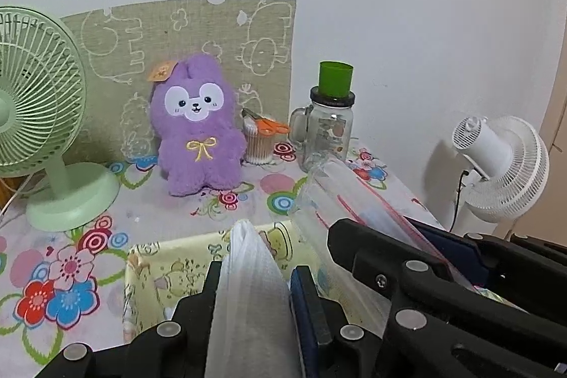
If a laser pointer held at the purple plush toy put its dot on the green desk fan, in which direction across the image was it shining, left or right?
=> left
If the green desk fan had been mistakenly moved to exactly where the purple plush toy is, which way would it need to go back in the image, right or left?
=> left
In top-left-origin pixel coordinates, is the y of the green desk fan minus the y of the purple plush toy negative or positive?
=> negative
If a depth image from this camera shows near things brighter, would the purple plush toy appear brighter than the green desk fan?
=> no
